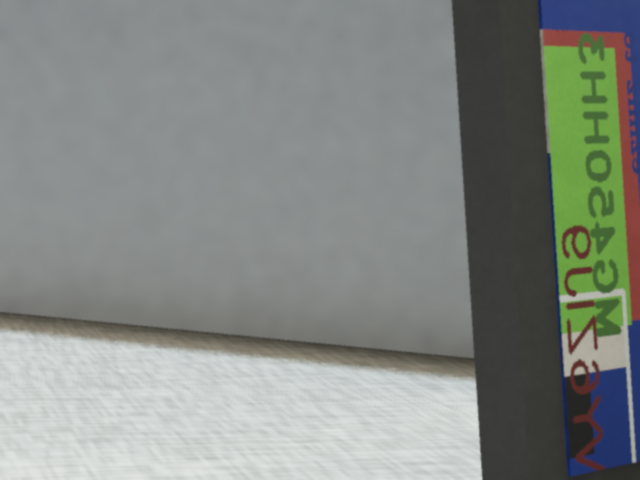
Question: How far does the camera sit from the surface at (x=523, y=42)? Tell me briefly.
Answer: Maybe 0.302 meters.

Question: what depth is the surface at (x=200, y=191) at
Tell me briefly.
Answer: About 0.624 meters from the camera.

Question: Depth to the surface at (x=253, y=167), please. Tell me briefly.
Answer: Close to 0.613 meters.

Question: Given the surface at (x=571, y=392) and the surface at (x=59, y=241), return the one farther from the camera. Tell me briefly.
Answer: The farther one is the surface at (x=59, y=241).

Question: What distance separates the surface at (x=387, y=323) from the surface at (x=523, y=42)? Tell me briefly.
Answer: My estimate is 0.293 meters.

